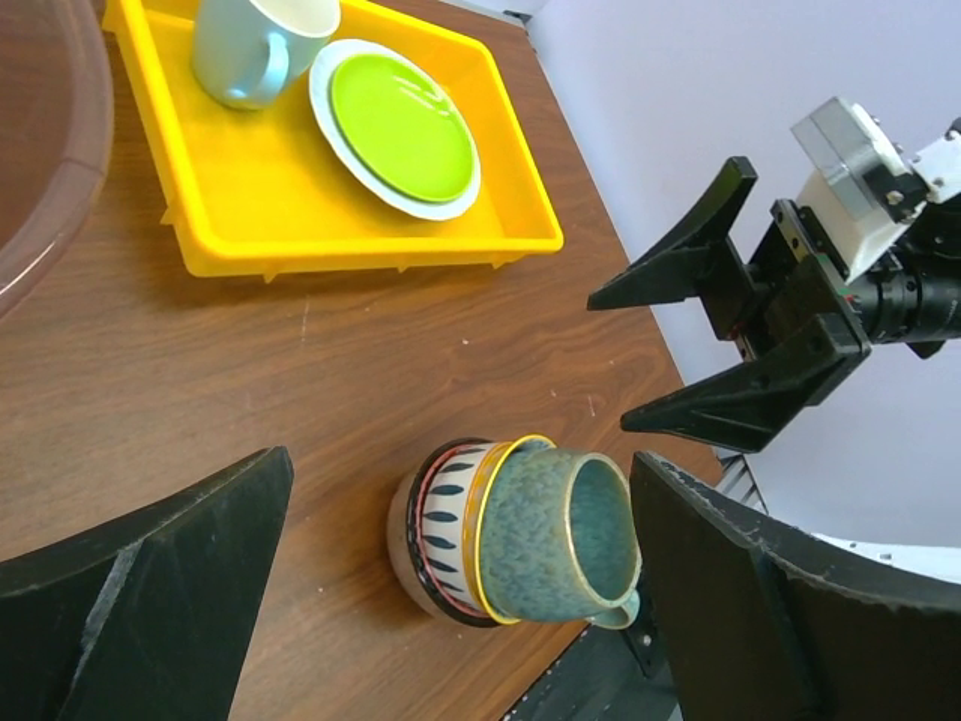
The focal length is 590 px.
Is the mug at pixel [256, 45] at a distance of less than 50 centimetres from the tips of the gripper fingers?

Yes.

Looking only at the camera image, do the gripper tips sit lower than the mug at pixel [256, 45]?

Yes.

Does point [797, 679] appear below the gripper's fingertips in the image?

Yes.

